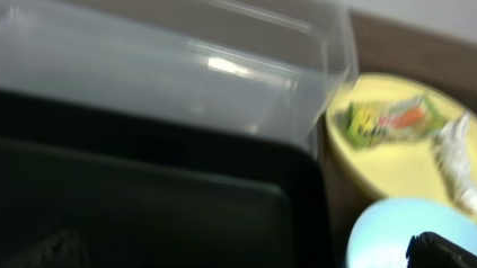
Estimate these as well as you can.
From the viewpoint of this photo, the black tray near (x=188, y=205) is 0.251 meters away.
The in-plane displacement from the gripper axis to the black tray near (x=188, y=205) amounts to 0.040 meters to the left and 0.089 meters down.
